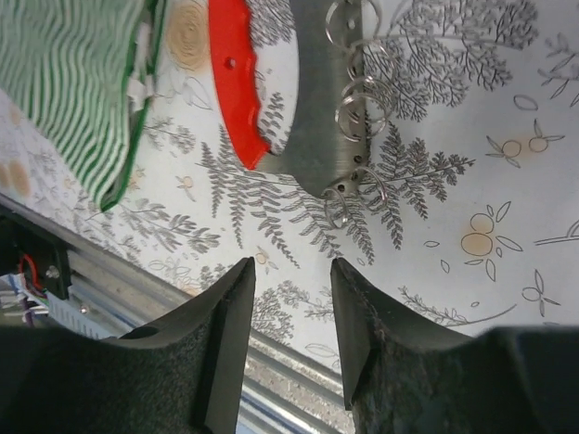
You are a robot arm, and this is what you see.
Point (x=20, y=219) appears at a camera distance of 39.7 cm.
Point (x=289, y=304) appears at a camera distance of 22.9 cm.
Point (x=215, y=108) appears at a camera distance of 22.0 cm.
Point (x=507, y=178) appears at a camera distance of 14.7 cm.
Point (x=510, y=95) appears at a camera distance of 13.9 cm.
